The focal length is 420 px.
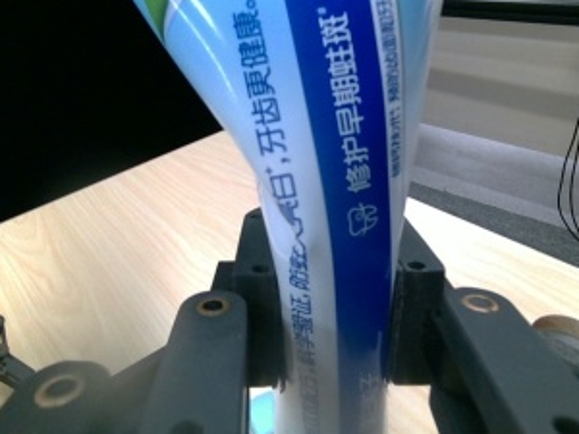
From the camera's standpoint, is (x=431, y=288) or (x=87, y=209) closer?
(x=431, y=288)

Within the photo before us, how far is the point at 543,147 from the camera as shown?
4.268ft

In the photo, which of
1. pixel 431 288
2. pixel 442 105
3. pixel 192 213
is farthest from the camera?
pixel 442 105

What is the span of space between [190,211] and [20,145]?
1.875 feet

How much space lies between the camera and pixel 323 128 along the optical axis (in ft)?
0.192

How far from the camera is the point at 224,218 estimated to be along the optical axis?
49.0 centimetres

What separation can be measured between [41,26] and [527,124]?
1323 mm

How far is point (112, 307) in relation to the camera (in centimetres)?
38.9

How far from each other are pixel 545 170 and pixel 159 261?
1.360 metres

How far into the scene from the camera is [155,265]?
1.420 feet

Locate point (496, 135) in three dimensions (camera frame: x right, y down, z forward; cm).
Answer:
(68.4, -26.8, 138.7)

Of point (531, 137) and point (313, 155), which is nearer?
point (313, 155)

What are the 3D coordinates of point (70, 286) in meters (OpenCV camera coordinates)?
(-0.223, 0.071, 0.421)

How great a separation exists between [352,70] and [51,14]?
0.988 m

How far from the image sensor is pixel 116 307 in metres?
0.388

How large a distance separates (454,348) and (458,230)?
38.6 cm

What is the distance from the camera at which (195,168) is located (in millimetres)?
601

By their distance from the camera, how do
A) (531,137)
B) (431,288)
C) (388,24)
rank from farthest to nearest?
(531,137) → (431,288) → (388,24)

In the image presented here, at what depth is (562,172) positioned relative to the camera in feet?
4.332

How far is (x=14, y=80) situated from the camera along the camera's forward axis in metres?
0.815

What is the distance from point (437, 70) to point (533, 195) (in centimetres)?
54.1

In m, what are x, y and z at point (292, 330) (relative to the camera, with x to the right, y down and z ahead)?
(0.001, 0.021, 0.078)

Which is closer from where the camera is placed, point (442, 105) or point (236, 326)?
point (236, 326)
